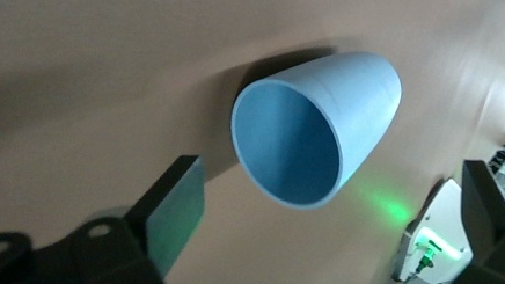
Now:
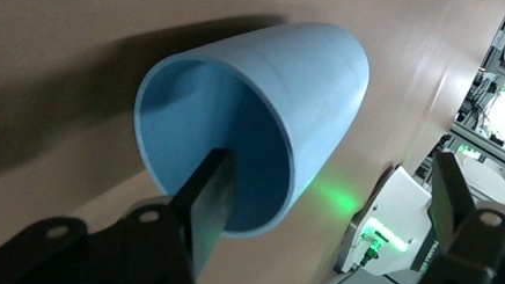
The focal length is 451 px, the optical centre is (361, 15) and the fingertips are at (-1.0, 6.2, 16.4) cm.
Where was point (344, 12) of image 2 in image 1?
[383, 39]
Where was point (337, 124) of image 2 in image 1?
[373, 134]
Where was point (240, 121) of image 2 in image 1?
[303, 130]
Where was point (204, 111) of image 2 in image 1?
[279, 122]
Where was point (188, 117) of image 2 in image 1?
[268, 126]
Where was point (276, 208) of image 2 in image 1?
[325, 192]
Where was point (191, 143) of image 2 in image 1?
[270, 145]
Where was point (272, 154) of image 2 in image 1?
[328, 156]
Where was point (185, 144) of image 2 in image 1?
[266, 145]
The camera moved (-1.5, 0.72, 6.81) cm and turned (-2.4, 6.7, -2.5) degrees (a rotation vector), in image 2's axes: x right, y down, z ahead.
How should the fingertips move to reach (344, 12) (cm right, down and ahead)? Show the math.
Match in image 1: (383, 39)
Lens distortion: small
Without the rotation = (383, 39) rotated by (2.4, -6.7, 2.5) degrees = (330, 20)
Shift in x = 330 - 344 = -14 px
Pixels from centre = 330 - 361 = -31 px
Depth = (focal length × move right - pixels from centre × move ahead) / shift = (451 × (-1.5) - (-31) × 6.81) / (-14) = (-676.5 - (-211.11)) / (-14) = -465.39 / (-14) = 33.2 cm
Right of the camera = (x - centre x) × depth / focal length = (344 - 361) × 33.2 / 451 = -1.3 cm
Down from the camera = (y - centre y) × depth / focal length = (12 - 15) × 33.2 / 451 = -0.2 cm
From the fingertips = (right, down, depth) - fingertips = (-1.3, -0.2, 33.2) - (-1.0, 6.2, 16.4) = (-0.3, -6.4, 16.8) cm
If I closed now, would that point be between the fingertips? no
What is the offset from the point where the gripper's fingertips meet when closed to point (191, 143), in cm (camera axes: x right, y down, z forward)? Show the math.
Match in image 1: (270, 145)
Lens distortion: small
Without the rotation = (270, 145) rotated by (2.4, -6.7, 2.5) degrees = (210, 123)
Shift in y = 123 - 143 = -20 px
Pixels from centre = 123 - 15 = 108 px
Depth = (focal length × move down - pixels from centre × move ahead) / shift = (451 × 0.72 - 108 × 6.81) / (-20) = (324.72 - 735.48) / (-20) = -410.76 / (-20) = 20.5 cm
Right of the camera = (x - centre x) × depth / focal length = (191 - 361) × 20.5 / 451 = -7.7 cm
Down from the camera = (y - centre y) × depth / focal length = (143 - 15) × 20.5 / 451 = 5.8 cm
From the fingertips = (right, down, depth) - fingertips = (-7.7, 5.8, 20.5) - (-1.0, 6.2, 16.4) = (-6.7, -0.4, 4.1) cm
If I closed now, would that point be between the fingertips? no
